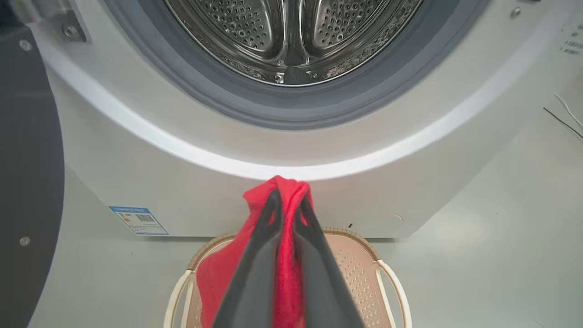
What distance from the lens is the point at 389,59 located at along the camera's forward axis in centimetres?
22.9

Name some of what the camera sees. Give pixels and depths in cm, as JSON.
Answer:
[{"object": "blue sticker", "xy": [138, 220], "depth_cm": 38.3}]

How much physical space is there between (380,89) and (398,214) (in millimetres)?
269

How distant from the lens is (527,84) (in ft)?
0.707

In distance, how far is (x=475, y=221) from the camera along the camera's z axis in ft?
1.844

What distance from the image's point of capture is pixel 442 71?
0.221m

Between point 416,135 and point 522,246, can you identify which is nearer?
point 416,135

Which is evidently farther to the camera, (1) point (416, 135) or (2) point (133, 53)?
(1) point (416, 135)

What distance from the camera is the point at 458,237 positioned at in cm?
52.7

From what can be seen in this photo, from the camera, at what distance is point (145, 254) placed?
0.436 metres

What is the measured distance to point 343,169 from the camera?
30.7cm

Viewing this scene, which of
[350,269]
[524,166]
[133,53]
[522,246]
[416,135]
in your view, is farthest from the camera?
[524,166]

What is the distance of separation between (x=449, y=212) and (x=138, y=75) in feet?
2.274

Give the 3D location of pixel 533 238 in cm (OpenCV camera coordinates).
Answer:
(61.7, 15.8, 54.0)

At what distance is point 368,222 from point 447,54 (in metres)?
0.305

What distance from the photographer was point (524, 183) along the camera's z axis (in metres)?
0.667

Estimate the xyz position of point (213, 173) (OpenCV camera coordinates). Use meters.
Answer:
(-0.104, -0.004, 0.292)

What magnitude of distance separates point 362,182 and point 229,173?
0.622 ft
